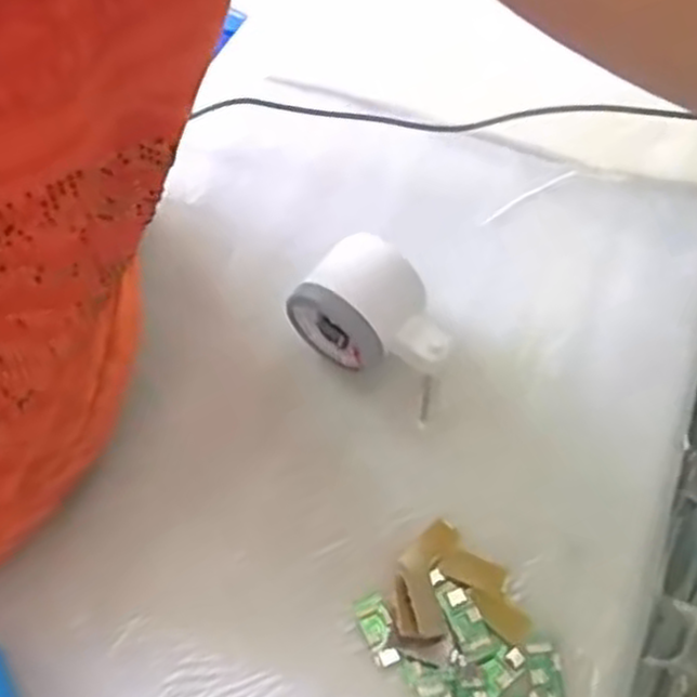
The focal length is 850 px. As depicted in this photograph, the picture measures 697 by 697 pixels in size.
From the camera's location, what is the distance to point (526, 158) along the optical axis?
509 mm

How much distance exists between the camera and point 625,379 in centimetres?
45.2

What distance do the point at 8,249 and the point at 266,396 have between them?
22.8 centimetres

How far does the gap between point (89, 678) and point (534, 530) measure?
0.704 feet

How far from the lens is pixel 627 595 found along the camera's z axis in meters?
0.404

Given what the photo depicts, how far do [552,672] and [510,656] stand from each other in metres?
0.019

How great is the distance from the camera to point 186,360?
0.461 m

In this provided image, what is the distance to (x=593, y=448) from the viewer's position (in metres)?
0.440

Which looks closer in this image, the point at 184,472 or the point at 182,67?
the point at 182,67

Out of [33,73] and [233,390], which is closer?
[33,73]

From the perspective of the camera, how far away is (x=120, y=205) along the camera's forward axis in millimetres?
255

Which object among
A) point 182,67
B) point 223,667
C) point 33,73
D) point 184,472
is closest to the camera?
point 33,73

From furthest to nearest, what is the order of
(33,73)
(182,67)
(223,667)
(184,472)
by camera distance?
(184,472), (223,667), (182,67), (33,73)

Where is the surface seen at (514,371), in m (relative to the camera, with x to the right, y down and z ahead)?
(0.090, 0.012, 0.462)

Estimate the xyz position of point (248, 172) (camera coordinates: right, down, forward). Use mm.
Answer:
(-61, -108, 523)

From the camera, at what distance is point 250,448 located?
435mm

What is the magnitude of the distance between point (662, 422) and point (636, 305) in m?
0.070

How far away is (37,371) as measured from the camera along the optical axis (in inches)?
10.15

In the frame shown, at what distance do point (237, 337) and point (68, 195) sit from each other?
242 millimetres

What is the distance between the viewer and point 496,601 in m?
0.397

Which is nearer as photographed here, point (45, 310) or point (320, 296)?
point (45, 310)

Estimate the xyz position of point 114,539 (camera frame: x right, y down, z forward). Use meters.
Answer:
(-0.110, 0.089, 0.408)

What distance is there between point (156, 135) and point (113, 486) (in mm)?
220
